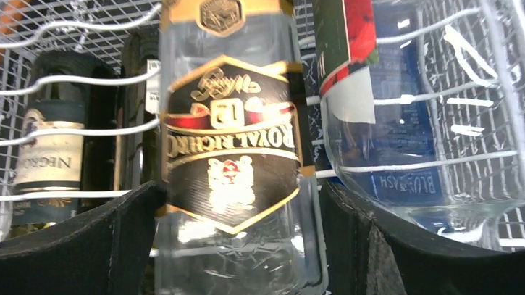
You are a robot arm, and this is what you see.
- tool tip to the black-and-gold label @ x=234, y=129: 3.7cm
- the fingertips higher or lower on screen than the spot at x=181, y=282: higher
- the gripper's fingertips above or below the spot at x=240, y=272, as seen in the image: above
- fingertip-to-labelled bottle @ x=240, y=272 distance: 4.2cm
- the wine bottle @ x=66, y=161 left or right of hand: left
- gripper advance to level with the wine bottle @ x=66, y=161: 7.4cm
